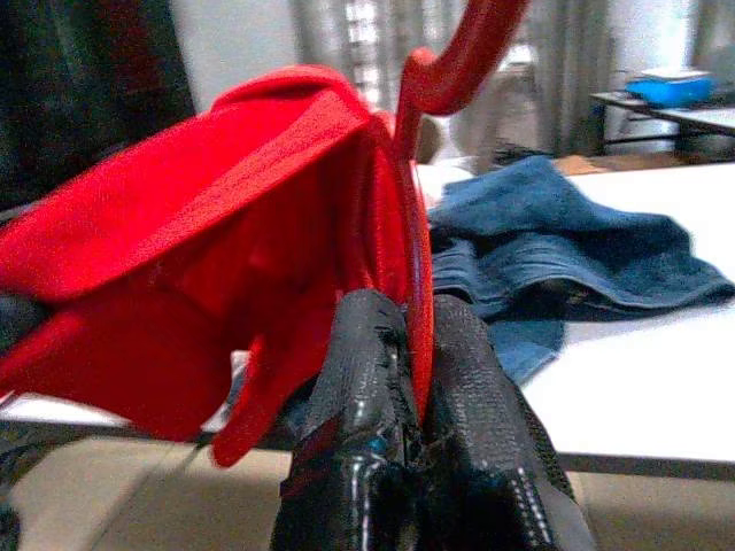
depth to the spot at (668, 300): 37cm
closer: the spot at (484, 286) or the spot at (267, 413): the spot at (267, 413)
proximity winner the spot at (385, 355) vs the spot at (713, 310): the spot at (385, 355)
